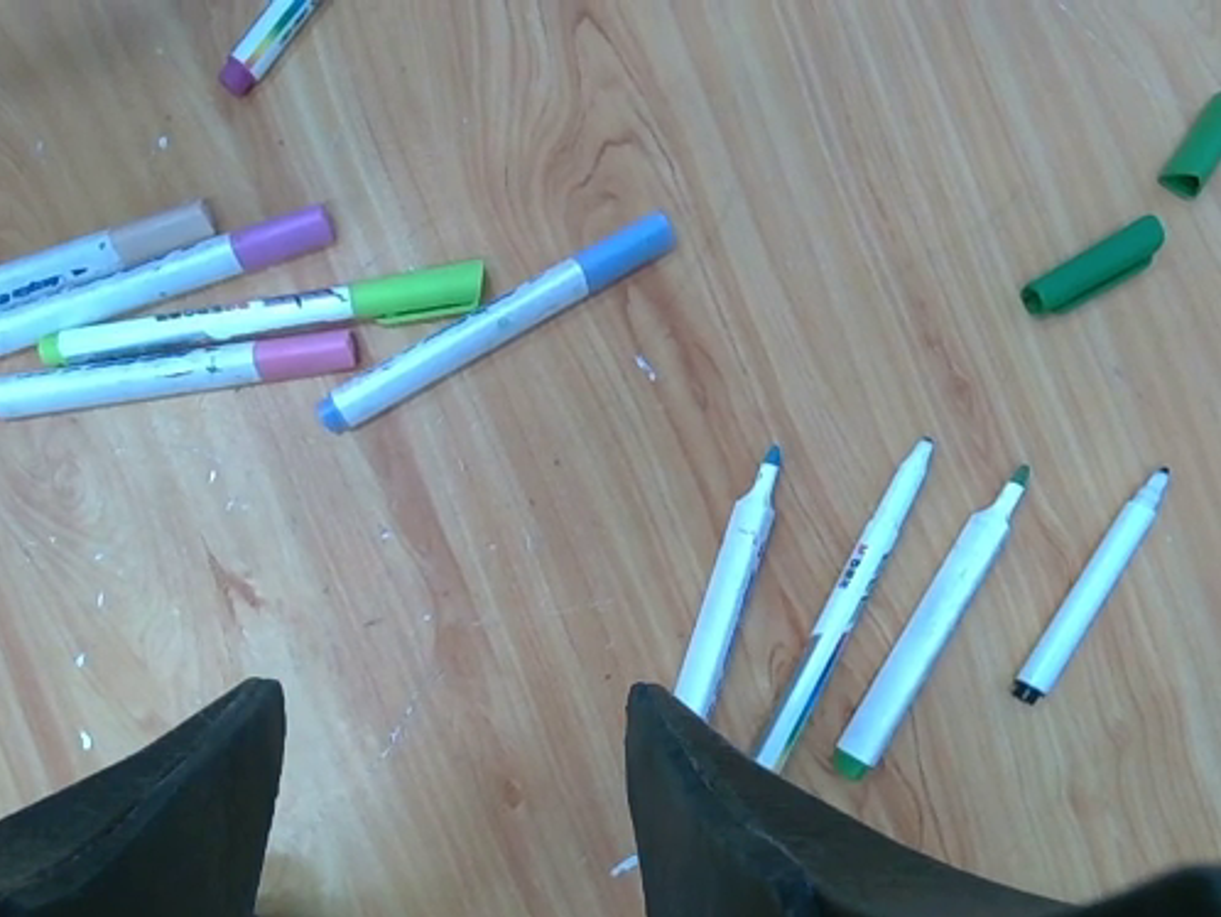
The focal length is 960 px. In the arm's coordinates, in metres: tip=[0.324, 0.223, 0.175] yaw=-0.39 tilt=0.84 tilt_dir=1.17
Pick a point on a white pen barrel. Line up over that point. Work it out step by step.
White pen barrel: at (557, 288)
Going straight down, the gripper lands at: (468, 628)
Gap right in the image ≈ 0.027 m
Gap up in the image ≈ 0.105 m
Image right, in the arm's axes = (cos(yaw), sin(yaw)) = (cos(-0.39), sin(-0.39)) = (0.925, -0.380)
Image up, in the arm's axes = (-sin(yaw), cos(yaw)) = (0.380, 0.925)
Move = gap right × image right + gap up × image up = 0.027 × (0.925, -0.380) + 0.105 × (0.380, 0.925) = (0.065, 0.087) m
Goal = tip + move = (0.324, 0.223) + (0.065, 0.087) = (0.389, 0.310) m
Distance to move = √(0.065² + 0.087²) = 0.109 m
Already lined up (within 0.02 m)? 0.109 ≥ 0.02, so no
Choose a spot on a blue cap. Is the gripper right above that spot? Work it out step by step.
Blue cap: at (643, 239)
Going straight down, the gripper lands at: (468, 628)
Gap right in the image ≈ 0.053 m
Gap up in the image ≈ 0.120 m
Image right, in the arm's axes = (cos(yaw), sin(yaw)) = (cos(-0.39), sin(-0.39)) = (0.925, -0.380)
Image up, in the arm's axes = (-sin(yaw), cos(yaw)) = (0.380, 0.925)
Move = gap right × image right + gap up × image up = 0.053 × (0.925, -0.380) + 0.120 × (0.380, 0.925) = (0.095, 0.091) m
Goal = tip + move = (0.324, 0.223) + (0.095, 0.091) = (0.419, 0.314) m
Distance to move = √(0.095² + 0.091²) = 0.132 m
Lined up (within 0.02 m)? 0.132 ≥ 0.02, so no
